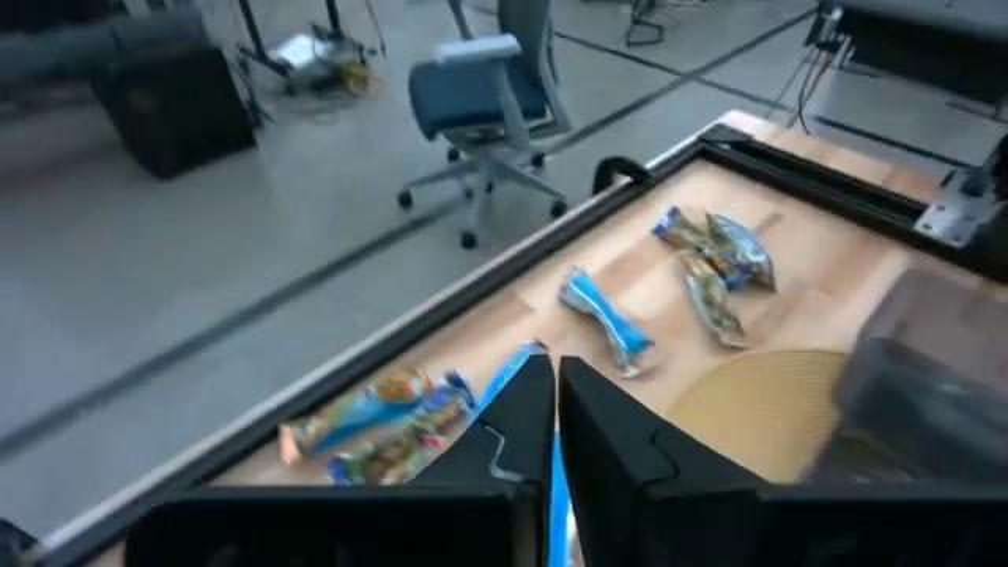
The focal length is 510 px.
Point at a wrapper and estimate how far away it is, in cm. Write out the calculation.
Location: (583, 298)
Edges: (564, 283), (640, 361)
Apparent size = sqrt((640 - 564)^2 + (361 - 283)^2) = 109 px
Actual size: about 11.3 cm
Depth = focal length * actual size / apparent size = 510 * 11.3 / 109 = 52.9 cm
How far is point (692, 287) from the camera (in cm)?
54.6
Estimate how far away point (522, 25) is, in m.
1.622
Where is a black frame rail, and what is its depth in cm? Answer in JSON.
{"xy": [879, 210], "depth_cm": 63.4}
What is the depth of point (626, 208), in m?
0.662
